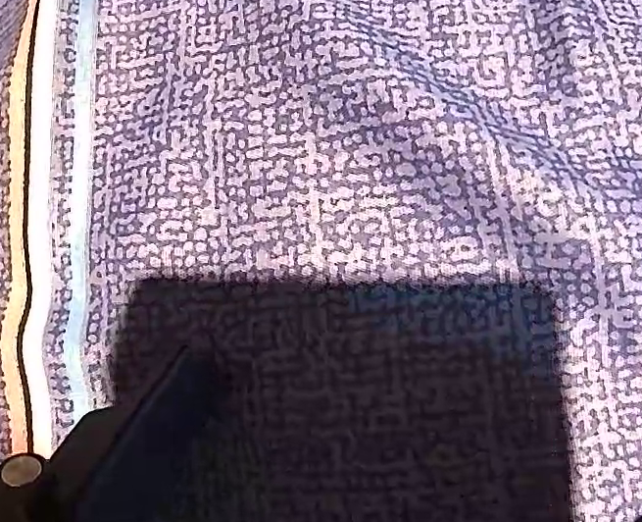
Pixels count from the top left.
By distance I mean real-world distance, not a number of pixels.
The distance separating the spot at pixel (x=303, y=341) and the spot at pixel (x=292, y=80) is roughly 56 mm.
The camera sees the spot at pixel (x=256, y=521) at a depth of 111 mm.
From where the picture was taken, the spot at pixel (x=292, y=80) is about 128 mm away.
